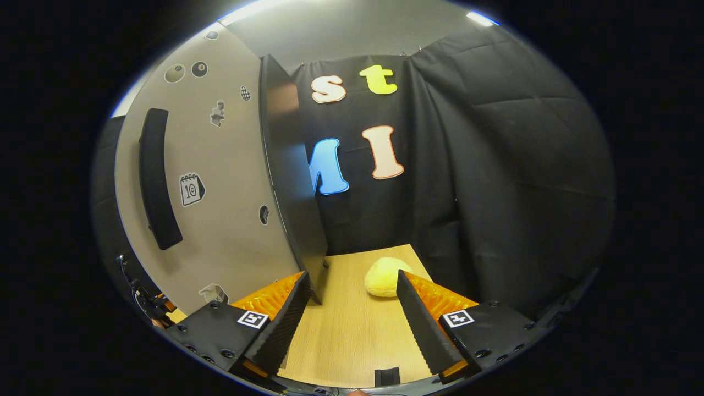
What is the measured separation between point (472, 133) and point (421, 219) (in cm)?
52.2

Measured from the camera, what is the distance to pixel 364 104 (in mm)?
775

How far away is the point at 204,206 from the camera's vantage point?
0.506 ft

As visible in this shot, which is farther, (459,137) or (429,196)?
(429,196)

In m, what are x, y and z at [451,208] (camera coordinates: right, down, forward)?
(0.455, 0.031, 0.729)

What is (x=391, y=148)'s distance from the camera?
799 millimetres

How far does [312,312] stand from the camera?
17.07 inches

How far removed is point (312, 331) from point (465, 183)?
0.815m

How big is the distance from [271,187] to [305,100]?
0.702 metres

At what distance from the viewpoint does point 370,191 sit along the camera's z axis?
0.826m

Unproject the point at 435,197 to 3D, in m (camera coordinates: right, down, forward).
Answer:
(0.389, -0.028, 0.771)

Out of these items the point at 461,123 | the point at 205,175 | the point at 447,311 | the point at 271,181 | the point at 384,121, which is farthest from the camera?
the point at 384,121

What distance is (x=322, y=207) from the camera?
829 mm

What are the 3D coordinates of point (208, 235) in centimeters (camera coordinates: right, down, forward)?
(-17.2, 4.5, 15.3)

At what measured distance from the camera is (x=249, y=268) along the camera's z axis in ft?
0.726

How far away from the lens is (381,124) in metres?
0.786

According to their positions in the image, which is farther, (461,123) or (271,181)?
(461,123)

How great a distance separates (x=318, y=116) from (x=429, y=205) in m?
0.740

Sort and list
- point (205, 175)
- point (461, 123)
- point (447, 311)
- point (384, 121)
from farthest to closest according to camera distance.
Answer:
1. point (384, 121)
2. point (461, 123)
3. point (205, 175)
4. point (447, 311)

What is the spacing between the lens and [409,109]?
766 mm

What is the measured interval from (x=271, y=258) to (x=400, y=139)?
30.89 inches

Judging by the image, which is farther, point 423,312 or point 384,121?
point 384,121

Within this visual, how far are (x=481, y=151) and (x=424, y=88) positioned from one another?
1.618 ft
